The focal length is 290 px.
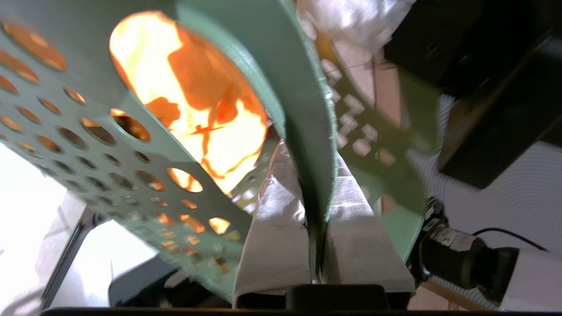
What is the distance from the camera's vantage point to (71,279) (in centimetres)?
44.8

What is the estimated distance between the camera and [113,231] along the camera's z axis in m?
0.472

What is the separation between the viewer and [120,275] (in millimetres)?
490

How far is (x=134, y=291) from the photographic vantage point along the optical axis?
1.584 ft

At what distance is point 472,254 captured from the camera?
0.383 metres

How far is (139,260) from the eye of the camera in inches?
20.04

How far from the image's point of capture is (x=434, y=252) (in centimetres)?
41.4

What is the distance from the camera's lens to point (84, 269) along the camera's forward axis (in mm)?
457

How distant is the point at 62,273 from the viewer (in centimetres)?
44.1
